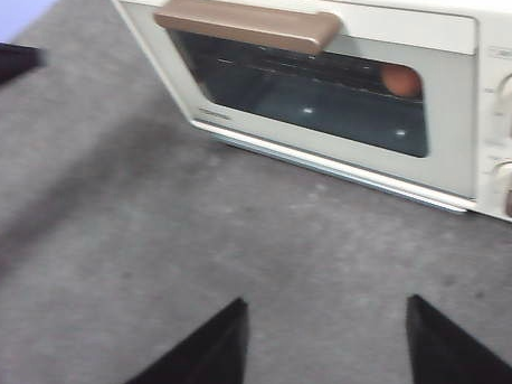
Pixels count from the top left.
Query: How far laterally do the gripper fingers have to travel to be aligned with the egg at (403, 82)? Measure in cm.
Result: About 5.1 cm right.
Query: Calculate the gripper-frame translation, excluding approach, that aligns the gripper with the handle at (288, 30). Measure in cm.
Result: You'd go 2.1 cm left and 5.4 cm up.
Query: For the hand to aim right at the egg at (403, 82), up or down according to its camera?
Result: I'd say up.
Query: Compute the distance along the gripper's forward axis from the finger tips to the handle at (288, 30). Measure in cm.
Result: Around 20.1 cm to go.
